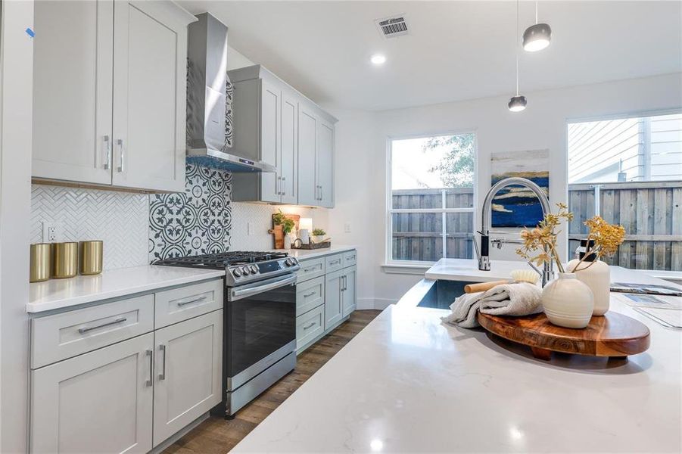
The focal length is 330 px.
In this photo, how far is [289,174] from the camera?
3.29 meters

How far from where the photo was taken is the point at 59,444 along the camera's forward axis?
49.5 inches

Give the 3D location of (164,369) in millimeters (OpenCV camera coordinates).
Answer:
(-875, 707, 1652)

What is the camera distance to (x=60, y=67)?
1.49 metres

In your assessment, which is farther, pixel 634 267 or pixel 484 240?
pixel 634 267

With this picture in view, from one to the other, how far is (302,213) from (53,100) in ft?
9.61

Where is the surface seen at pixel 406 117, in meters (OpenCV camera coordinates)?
(0.88, -1.48, 4.50)

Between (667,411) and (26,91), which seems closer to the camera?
(667,411)

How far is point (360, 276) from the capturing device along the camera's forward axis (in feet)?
15.0

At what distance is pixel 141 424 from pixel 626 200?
473cm

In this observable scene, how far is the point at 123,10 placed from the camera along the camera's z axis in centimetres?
175

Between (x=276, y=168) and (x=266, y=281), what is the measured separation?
1154 millimetres

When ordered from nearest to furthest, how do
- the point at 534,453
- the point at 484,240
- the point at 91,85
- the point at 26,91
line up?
the point at 534,453 → the point at 26,91 → the point at 91,85 → the point at 484,240

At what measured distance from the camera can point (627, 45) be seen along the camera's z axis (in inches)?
112

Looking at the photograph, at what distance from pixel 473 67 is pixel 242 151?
7.80 ft

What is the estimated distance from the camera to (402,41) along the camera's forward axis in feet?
9.16

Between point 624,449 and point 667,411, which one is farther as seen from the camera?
point 667,411

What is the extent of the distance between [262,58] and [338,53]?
28.4 inches

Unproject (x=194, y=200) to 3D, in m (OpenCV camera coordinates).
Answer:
(-1.13, -0.20, 2.57)

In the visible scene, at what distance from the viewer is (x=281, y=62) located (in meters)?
3.19

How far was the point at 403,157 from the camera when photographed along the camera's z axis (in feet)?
15.2

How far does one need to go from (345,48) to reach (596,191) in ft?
10.4

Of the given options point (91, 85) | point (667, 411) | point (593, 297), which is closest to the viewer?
point (667, 411)
